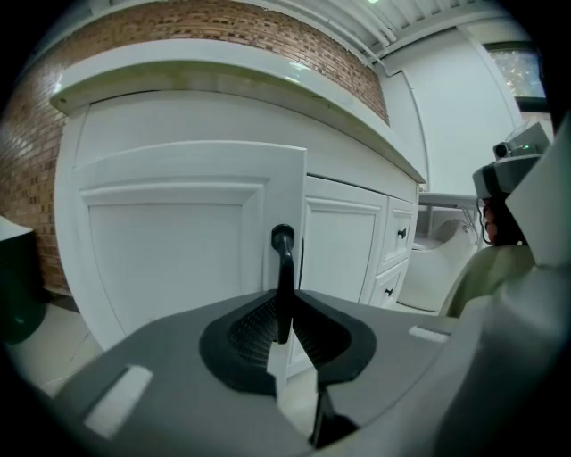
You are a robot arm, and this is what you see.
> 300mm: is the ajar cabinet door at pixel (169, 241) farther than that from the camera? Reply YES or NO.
NO
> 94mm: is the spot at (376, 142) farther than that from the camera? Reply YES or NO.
YES
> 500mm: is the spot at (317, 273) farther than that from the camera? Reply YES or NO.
NO
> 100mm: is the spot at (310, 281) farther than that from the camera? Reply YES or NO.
YES
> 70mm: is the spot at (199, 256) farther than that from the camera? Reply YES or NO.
YES
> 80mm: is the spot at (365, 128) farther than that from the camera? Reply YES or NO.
YES
